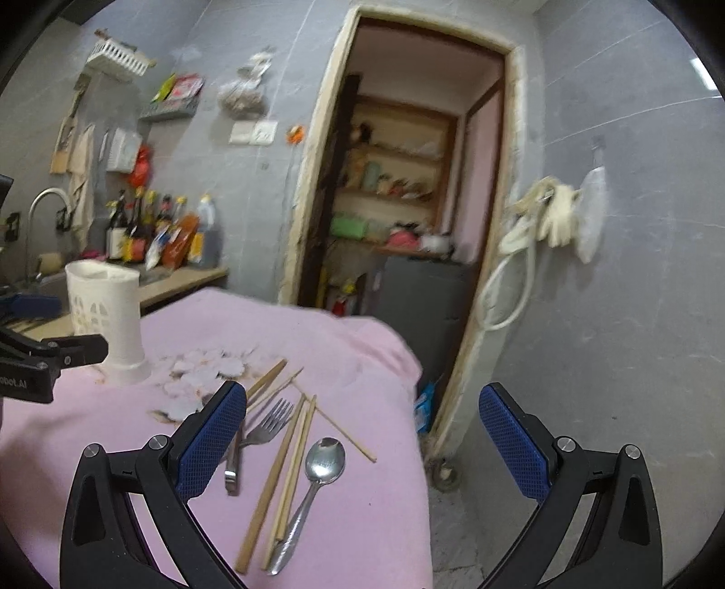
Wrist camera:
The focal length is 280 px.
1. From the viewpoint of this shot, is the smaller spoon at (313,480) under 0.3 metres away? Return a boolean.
True
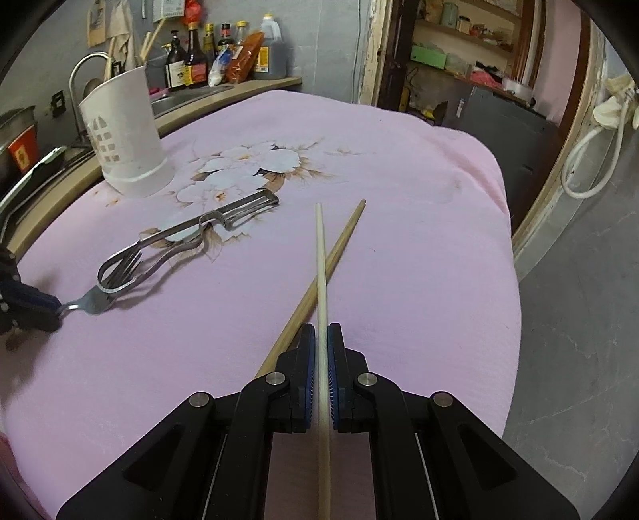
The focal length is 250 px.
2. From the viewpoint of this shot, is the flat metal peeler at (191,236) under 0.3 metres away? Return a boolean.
True
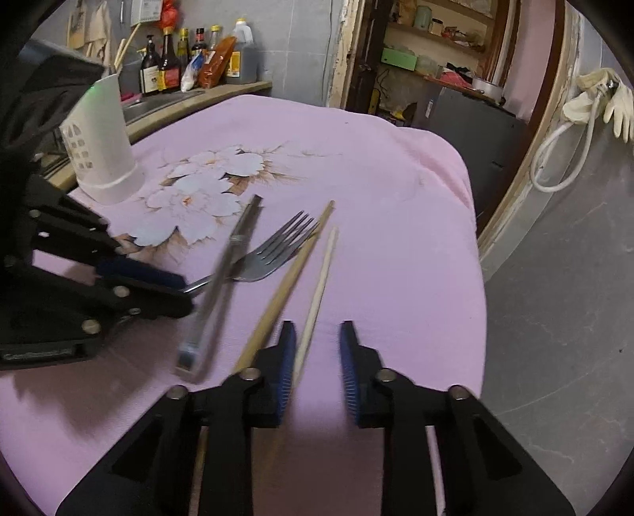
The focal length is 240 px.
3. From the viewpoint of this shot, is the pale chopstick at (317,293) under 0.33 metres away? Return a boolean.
True
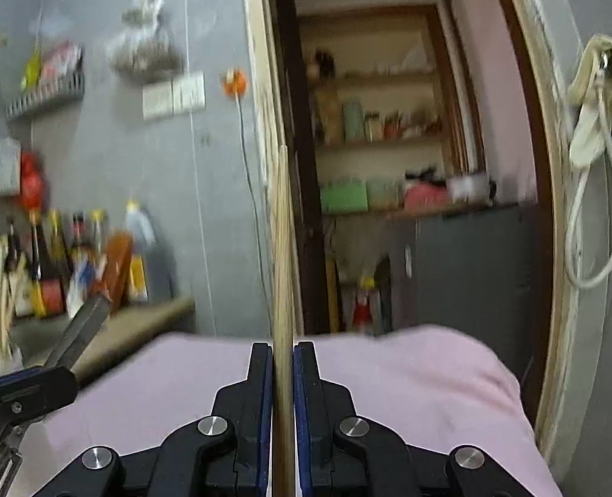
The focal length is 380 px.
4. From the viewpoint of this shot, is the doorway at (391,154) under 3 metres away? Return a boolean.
True
